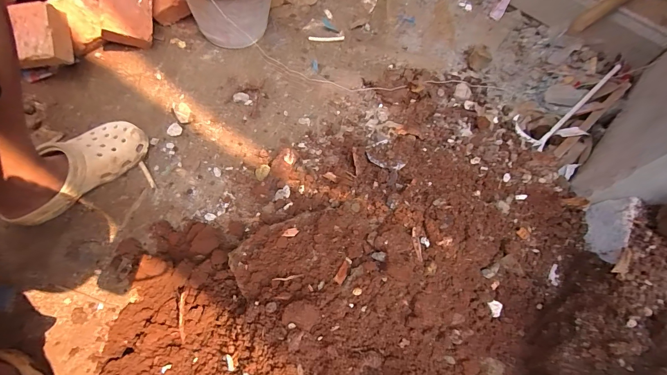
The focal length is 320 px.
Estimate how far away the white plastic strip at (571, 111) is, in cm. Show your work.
Edges: (618, 62), (534, 148)
True size: about 27.7 cm
Size in pixels = sqrt((618 - 534)^2 + (148 - 62)^2) = 120 px
Distance from the camera = focal length * true size / size in pixels = 320 * 27.7 / 120 = 73.9 cm
